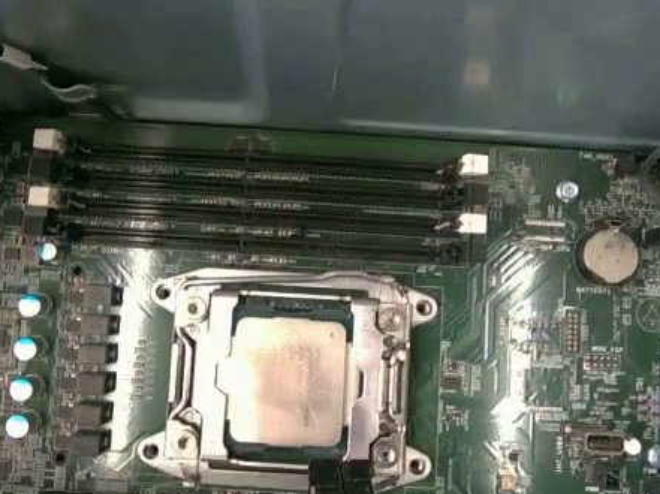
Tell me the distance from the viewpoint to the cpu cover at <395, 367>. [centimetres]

20.7 cm.

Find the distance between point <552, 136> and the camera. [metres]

0.221 m.

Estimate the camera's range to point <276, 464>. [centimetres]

20.0 cm.

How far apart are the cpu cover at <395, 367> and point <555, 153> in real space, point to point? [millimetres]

100 mm.

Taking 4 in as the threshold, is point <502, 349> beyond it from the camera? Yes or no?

Yes.

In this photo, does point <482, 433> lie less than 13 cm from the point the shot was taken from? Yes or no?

No.

